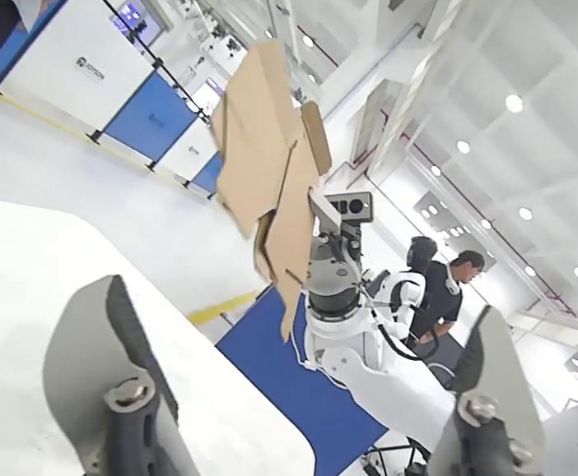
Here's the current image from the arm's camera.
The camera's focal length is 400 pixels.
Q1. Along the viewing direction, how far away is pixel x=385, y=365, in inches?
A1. 18.9 in

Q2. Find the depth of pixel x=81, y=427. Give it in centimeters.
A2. 8.0 cm

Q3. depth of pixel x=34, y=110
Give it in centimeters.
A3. 367.9 cm

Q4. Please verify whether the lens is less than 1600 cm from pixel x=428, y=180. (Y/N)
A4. Y

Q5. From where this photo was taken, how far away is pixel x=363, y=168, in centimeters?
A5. 706.9 cm

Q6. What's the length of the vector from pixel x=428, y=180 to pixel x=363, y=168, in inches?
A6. 44.9 in

